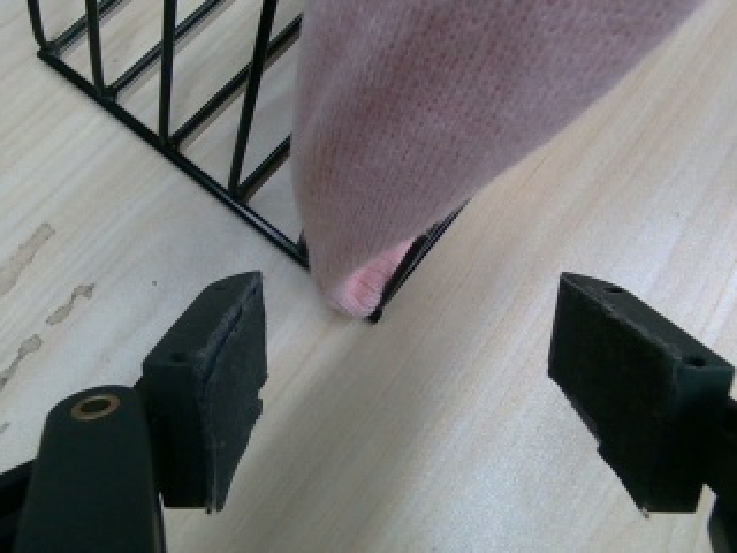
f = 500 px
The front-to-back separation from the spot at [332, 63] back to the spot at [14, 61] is 0.109 m.
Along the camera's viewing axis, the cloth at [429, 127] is 0.079 m out.
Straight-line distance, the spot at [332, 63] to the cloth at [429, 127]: 0.020 m.
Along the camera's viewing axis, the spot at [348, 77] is 0.079 m out.
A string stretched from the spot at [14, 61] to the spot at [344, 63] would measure 0.180 m.
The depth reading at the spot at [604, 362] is 0.086 m.
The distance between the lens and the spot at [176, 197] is 0.178 m.
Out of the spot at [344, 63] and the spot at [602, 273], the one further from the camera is the spot at [602, 273].
